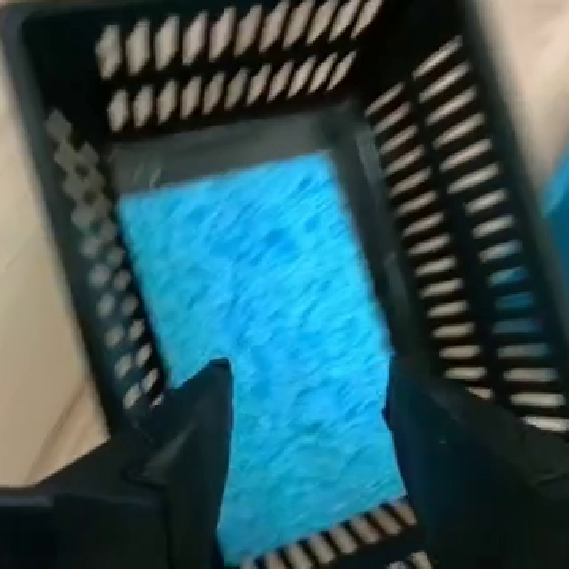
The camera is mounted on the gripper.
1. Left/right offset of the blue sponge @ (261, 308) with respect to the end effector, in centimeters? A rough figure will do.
left by 1
